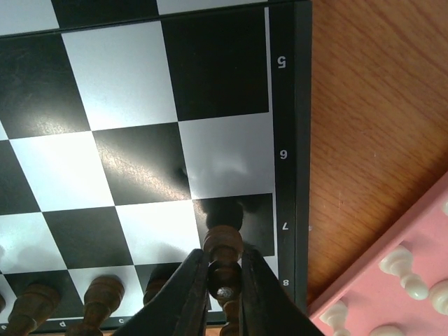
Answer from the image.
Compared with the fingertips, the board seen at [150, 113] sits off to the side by 1.1 inches to the left.
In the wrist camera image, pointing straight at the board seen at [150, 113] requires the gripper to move up.
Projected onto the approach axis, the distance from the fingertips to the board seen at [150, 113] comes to 0.8 inches.
